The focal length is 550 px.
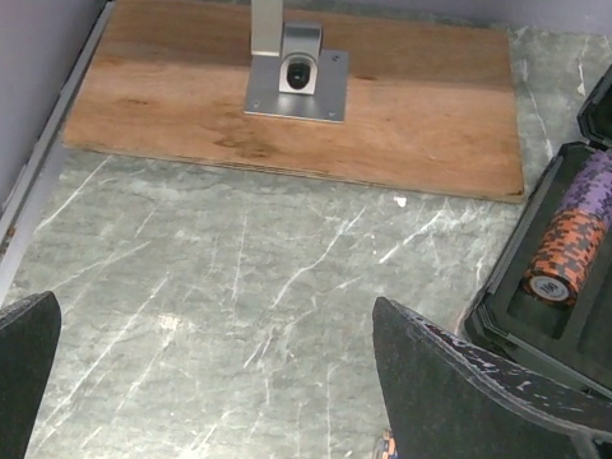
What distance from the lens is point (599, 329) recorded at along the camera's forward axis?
1.451 feet

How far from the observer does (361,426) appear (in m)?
0.42

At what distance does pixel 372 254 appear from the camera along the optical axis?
494 millimetres

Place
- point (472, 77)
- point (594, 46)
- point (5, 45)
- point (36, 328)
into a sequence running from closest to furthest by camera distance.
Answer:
point (36, 328) < point (5, 45) < point (472, 77) < point (594, 46)

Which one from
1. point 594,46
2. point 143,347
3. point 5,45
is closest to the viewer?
point 143,347

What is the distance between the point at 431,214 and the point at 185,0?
1.218 ft

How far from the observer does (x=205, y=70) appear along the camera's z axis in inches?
22.52

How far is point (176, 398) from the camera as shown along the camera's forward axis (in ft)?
1.35

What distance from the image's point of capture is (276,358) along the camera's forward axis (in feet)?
1.43

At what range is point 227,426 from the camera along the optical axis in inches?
16.02

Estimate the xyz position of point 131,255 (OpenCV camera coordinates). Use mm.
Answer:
(-154, 23, 470)

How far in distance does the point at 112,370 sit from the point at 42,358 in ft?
1.01

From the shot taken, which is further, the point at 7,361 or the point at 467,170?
the point at 467,170

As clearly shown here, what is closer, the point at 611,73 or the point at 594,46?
the point at 611,73

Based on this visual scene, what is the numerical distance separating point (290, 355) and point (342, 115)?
0.25 metres

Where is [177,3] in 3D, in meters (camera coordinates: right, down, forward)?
(-0.148, -0.260, 0.624)

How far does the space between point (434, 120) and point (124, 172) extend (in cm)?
30.8

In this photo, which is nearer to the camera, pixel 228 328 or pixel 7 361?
pixel 7 361

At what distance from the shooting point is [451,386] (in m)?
0.10

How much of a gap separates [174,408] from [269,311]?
0.11m

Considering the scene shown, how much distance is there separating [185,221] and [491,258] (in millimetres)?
273

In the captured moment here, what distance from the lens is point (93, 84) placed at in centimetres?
54.9

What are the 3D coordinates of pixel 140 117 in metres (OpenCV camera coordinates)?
(-0.165, -0.111, 0.534)
